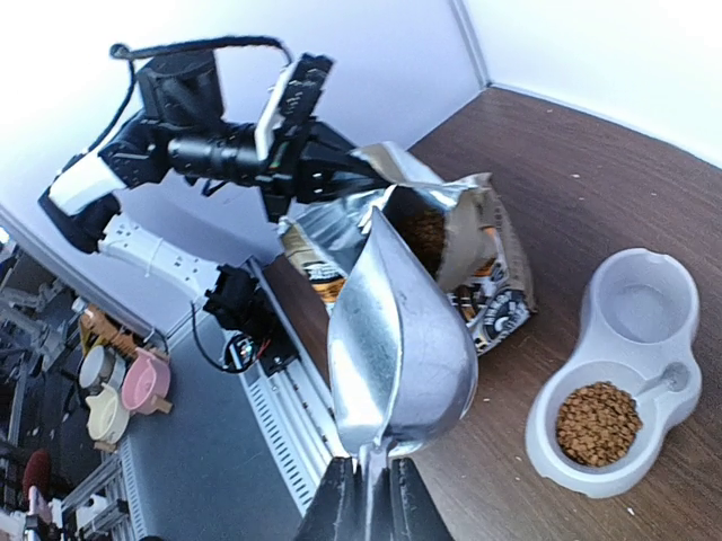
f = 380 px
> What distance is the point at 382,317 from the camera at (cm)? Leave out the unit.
10.3
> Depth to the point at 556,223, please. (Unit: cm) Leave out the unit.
53.2
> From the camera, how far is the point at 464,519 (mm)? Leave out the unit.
357
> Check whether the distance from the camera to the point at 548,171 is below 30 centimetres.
nope
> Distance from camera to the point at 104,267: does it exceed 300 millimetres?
yep
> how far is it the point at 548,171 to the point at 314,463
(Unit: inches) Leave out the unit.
23.4
